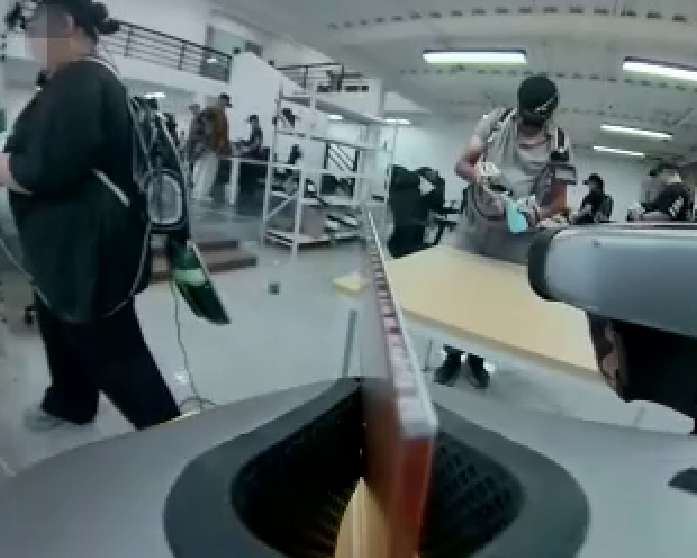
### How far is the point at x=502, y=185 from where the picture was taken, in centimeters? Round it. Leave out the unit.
150

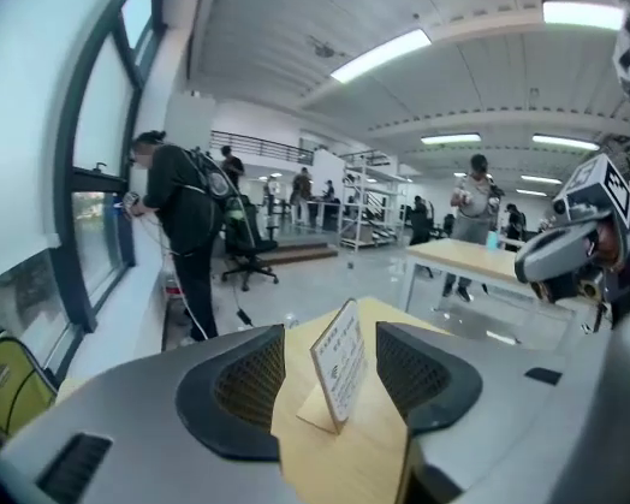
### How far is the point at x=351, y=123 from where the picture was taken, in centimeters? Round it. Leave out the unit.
344

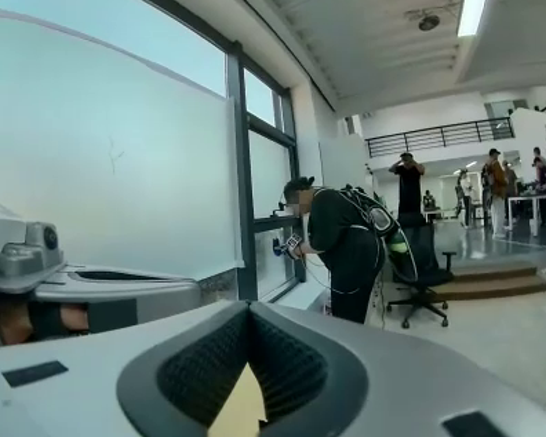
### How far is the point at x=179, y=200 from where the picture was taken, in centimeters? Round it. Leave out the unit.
105

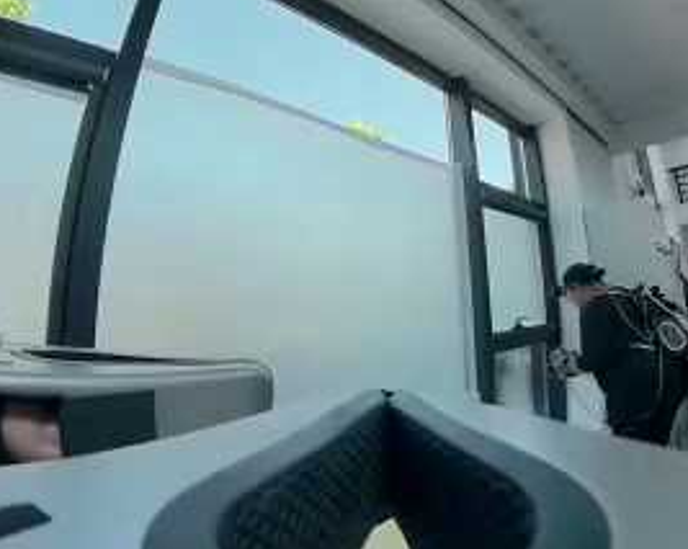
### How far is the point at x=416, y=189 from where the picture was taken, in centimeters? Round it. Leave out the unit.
180

